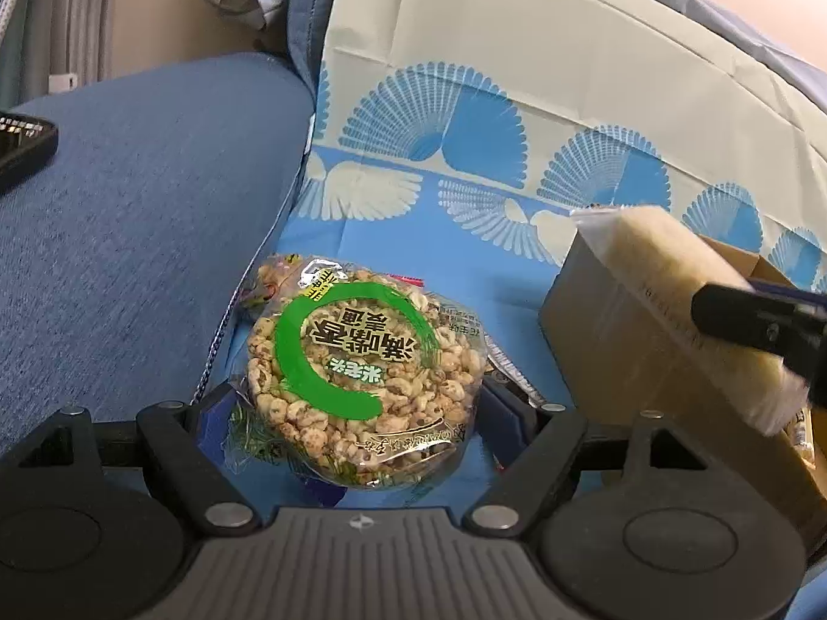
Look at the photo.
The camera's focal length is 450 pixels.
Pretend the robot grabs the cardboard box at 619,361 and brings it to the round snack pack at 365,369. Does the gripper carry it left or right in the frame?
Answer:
left
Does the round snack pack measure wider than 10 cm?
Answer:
nope
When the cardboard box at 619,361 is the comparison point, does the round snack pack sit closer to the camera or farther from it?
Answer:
closer
